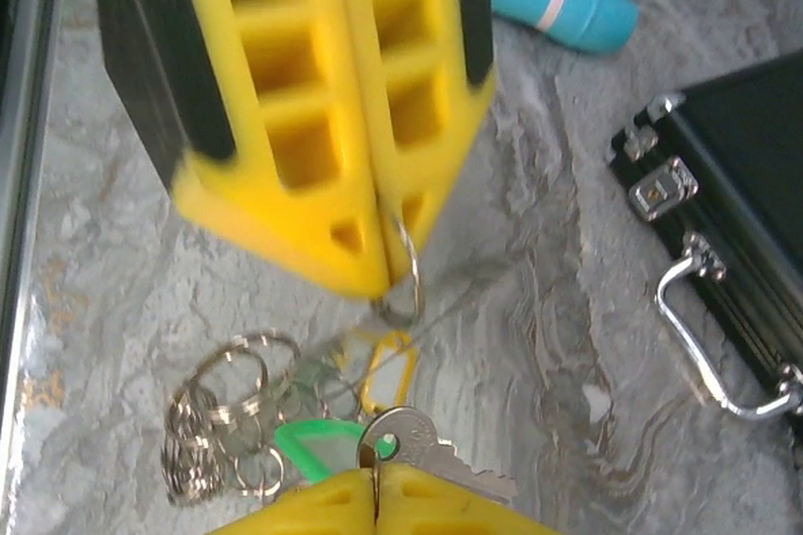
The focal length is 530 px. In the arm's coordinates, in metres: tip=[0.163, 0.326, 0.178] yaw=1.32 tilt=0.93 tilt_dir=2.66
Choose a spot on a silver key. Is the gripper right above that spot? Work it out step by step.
Silver key: pixel (438, 459)
Spot straight below the gripper: (267, 530)
Gap right in the image ≈ 0.012 m
Gap up in the image ≈ 0.006 m
Image right, in the arm's axes = (cos(yaw), sin(yaw)) = (cos(1.32), sin(1.32)) = (0.248, 0.969)
Image up, in the arm's axes = (-sin(yaw), cos(yaw)) = (-0.969, 0.248)
Move = gap right × image right + gap up × image up = 0.012 × (0.248, 0.969) + 0.006 × (-0.969, 0.248) = (-0.003, 0.013) m
New position = tip + move = (0.163, 0.326) + (-0.003, 0.013) = (0.160, 0.339) m
Length of the move = √((-0.003)² + 0.013²) = 0.013 m
Lined up (within 0.02 m)? 0.013 < 0.02, so yes
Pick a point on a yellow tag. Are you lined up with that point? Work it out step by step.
Yellow tag: pixel (390, 372)
Spot straight below the gripper: (267, 530)
Gap right in the image ≈ 0.057 m
Gap up in the image ≈ 0.075 m
Image right, in the arm's axes = (cos(yaw), sin(yaw)) = (cos(1.32), sin(1.32)) = (0.248, 0.969)
Image up, in the arm's axes = (-sin(yaw), cos(yaw)) = (-0.969, 0.248)
Move = gap right × image right + gap up × image up = 0.057 × (0.248, 0.969) + 0.075 × (-0.969, 0.248) = (-0.059, 0.074) m
New position = tip + move = (0.163, 0.326) + (-0.059, 0.074) = (0.104, 0.400) m
Length of the move = √((-0.059)² + 0.074²) = 0.095 m
Lined up (within 0.02 m)? 0.095 ≥ 0.02, so no
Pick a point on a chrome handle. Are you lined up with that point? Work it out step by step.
Chrome handle: pixel (688, 337)
Spot straight below the gripper: (267, 530)
Gap right in the image ≈ 0.250 m
Gap up in the image ≈ 0.108 m
Image right, in the arm's axes = (cos(yaw), sin(yaw)) = (cos(1.32), sin(1.32)) = (0.248, 0.969)
Image up, in the arm's axes = (-sin(yaw), cos(yaw)) = (-0.969, 0.248)
Move = gap right × image right + gap up × image up = 0.250 × (0.248, 0.969) + 0.108 × (-0.969, 0.248) = (-0.043, 0.269) m
New position = tip + move = (0.163, 0.326) + (-0.043, 0.269) = (0.120, 0.595) m
Length of the move = √((-0.043)² + 0.269²) = 0.272 m
Lined up (within 0.02 m)? 0.272 ≥ 0.02, so no
